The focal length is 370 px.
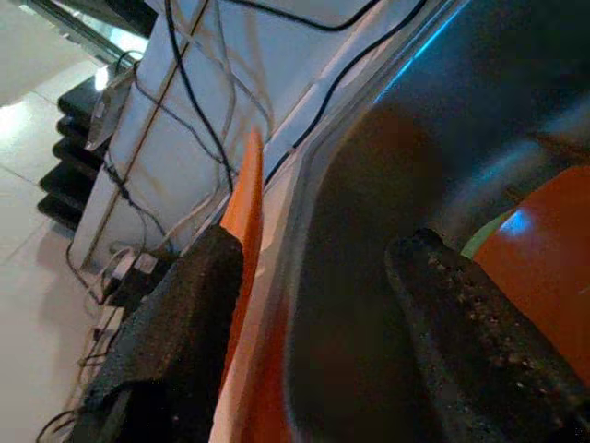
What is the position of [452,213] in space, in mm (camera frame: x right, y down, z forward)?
(171, -4, 396)

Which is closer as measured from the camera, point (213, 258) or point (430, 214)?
point (213, 258)

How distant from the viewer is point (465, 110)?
1.184ft

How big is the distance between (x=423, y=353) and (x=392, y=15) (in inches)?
16.20

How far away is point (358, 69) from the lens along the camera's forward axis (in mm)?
438

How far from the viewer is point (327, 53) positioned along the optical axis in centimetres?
44.6

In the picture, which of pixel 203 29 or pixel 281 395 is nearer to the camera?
pixel 281 395

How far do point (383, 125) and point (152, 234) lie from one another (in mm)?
532

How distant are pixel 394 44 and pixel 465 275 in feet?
1.253

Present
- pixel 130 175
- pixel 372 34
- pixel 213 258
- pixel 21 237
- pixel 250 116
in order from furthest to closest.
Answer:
pixel 21 237 > pixel 130 175 > pixel 250 116 > pixel 372 34 > pixel 213 258

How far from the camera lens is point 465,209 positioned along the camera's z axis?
0.392m

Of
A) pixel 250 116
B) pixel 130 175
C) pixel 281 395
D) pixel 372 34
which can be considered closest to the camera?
pixel 281 395

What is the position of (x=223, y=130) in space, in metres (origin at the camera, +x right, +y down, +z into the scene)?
(-0.103, -0.126, 0.527)

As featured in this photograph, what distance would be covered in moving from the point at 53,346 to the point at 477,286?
0.900 m

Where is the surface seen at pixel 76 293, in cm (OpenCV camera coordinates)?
(-49.6, 17.1, 82.1)

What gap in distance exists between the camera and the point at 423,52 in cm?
33.9

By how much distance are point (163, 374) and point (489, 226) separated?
1.244 ft

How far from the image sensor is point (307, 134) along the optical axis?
50.1cm

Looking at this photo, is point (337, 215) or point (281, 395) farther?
point (337, 215)

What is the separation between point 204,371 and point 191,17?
0.455 meters

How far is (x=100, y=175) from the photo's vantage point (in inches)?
24.21

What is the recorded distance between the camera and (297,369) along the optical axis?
0.809 feet

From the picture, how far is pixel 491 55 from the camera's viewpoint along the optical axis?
0.326 metres
